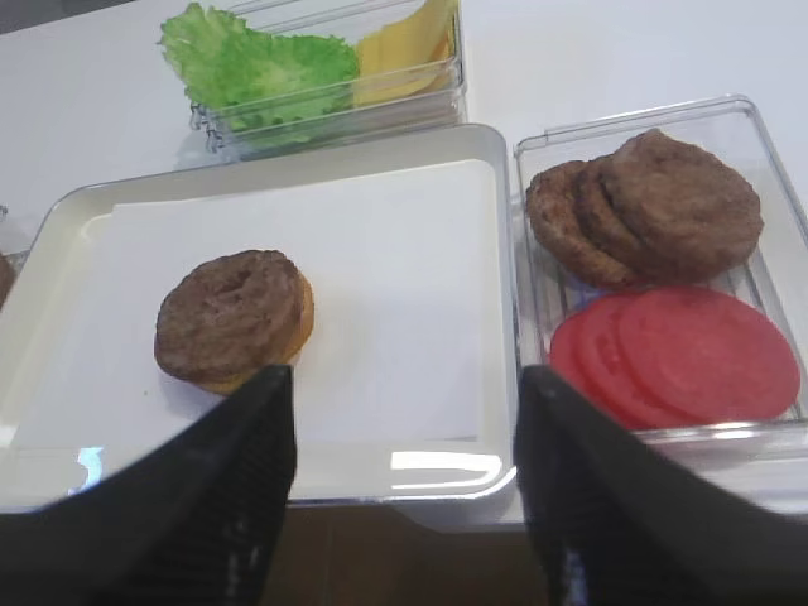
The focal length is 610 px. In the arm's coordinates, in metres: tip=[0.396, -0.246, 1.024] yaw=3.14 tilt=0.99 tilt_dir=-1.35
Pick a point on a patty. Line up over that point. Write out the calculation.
Patty: at (551, 192)
Where the gripper would land: (544, 569)
Offset right in the image ≈ 0.032 m
Offset up in the image ≈ 0.181 m
Image right, in the arm's axes = (cos(yaw), sin(yaw)) = (cos(3.14), sin(3.14)) = (-1.000, 0.002)
Image up, in the arm's axes = (-sin(yaw), cos(yaw)) = (-0.002, -1.000)
Move = offset right × image right + offset up × image up = 0.032 × (-1.000, 0.002) + 0.181 × (-0.002, -1.000) = (-0.032, -0.181) m
New position = tip + move = (0.396, -0.246) + (-0.032, -0.181) = (0.364, -0.427) m
Length of the move = √((-0.032)² + (-0.181)²) = 0.184 m
Lined up before moving (within 0.02 m)? 0.184 ≥ 0.02, so no
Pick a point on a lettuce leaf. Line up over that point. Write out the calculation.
Lettuce leaf: at (229, 63)
Where the gripper would land: (544, 569)
Offset right in the image ≈ -0.187 m
Offset up in the image ≈ 0.350 m
Image right, in the arm's axes = (cos(yaw), sin(yaw)) = (cos(3.14), sin(3.14)) = (-1.000, 0.002)
Image up, in the arm's axes = (-sin(yaw), cos(yaw)) = (-0.002, -1.000)
Move = offset right × image right + offset up × image up = -0.187 × (-1.000, 0.002) + 0.350 × (-0.002, -1.000) = (0.186, -0.350) m
New position = tip + move = (0.396, -0.246) + (0.186, -0.350) = (0.582, -0.596) m
Length of the move = √(0.186² + (-0.350)²) = 0.396 m
Lined up before moving (within 0.02 m)? 0.396 ≥ 0.02, so no
